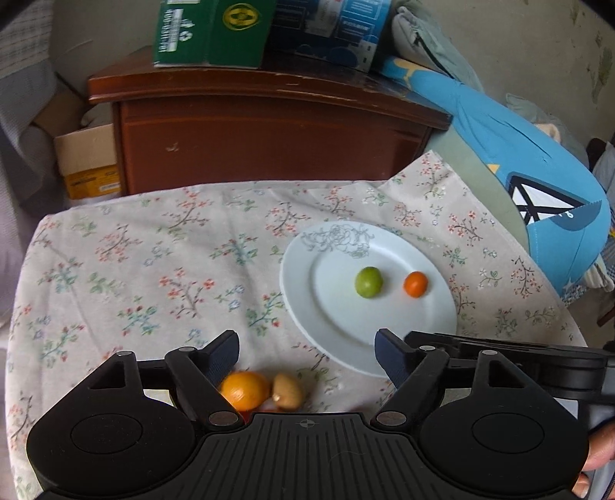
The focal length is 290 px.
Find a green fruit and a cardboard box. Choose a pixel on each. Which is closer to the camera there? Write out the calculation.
Green fruit: pixel (368, 282), depth ≈ 28.9 cm
Cardboard box: pixel (340, 32), depth ≈ 40.0 cm
Compare the depths: 28.9 < 40.0
Answer: green fruit
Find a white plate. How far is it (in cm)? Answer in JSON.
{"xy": [323, 261], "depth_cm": 31.4}
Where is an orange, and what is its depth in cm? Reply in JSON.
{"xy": [415, 284], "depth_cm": 30.6}
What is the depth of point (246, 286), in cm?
27.1
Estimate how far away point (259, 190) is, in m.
0.362
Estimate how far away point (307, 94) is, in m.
0.280
